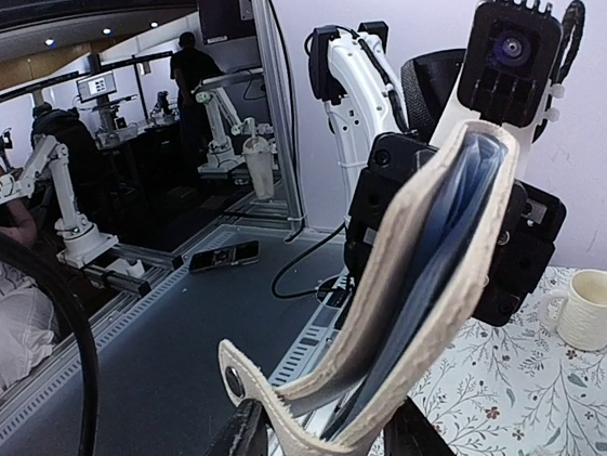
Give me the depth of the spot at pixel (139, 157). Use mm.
Around 3390 mm.
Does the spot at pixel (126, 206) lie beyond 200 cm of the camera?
Yes
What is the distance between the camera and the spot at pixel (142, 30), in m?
Roughly 4.254 m from the viewpoint.
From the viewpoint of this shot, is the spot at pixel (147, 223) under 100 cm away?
No
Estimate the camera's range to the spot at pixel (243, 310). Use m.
I'd estimate 0.654 m.
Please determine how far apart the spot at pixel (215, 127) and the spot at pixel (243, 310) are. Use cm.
Roughly 92.0 cm.
